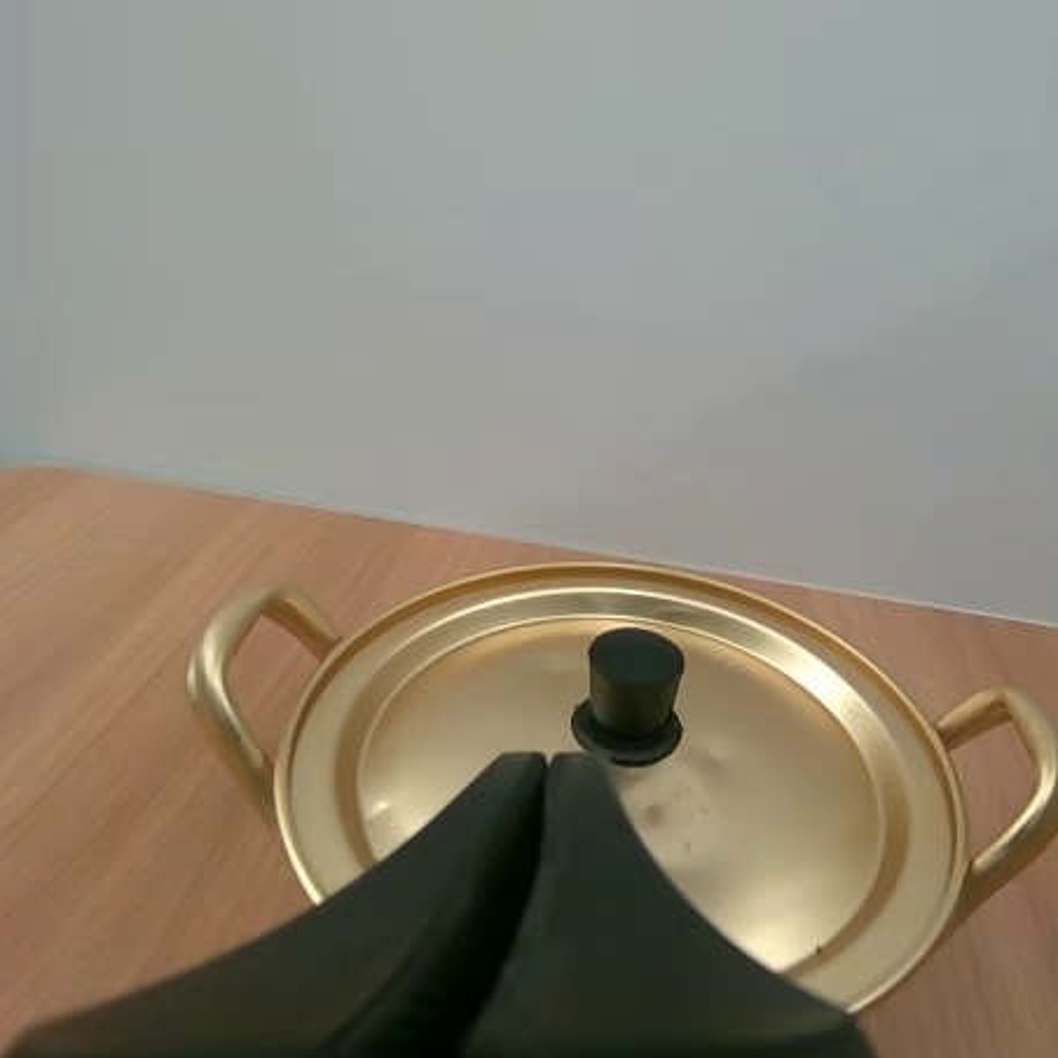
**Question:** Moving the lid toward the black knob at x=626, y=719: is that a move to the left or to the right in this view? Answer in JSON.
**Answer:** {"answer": "left"}

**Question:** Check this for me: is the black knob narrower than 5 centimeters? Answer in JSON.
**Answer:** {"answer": true}

